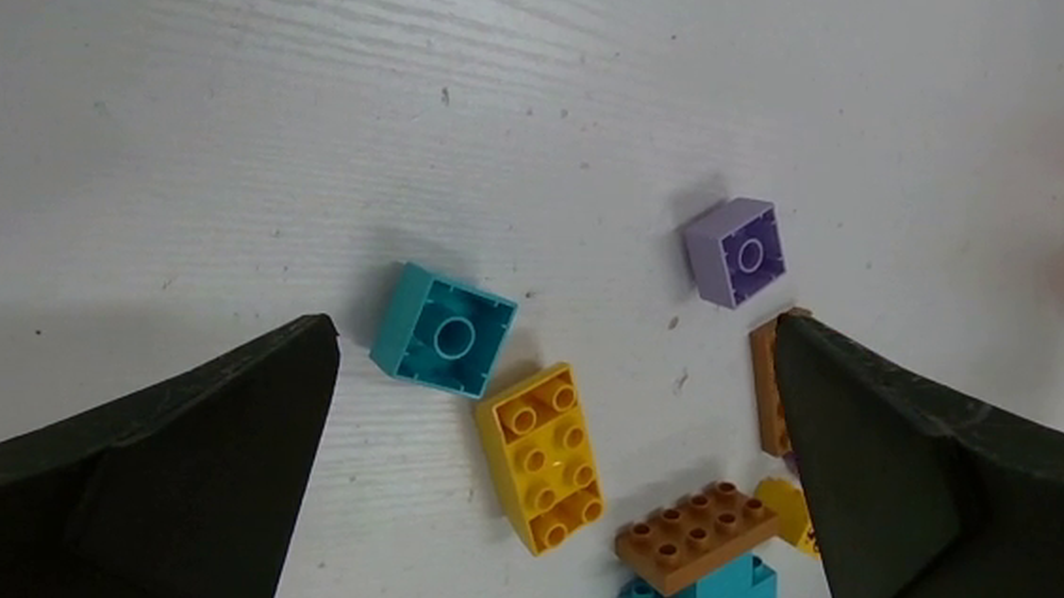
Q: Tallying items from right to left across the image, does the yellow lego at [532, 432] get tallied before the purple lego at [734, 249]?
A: no
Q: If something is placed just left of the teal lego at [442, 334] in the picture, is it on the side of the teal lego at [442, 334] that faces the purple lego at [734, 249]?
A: no
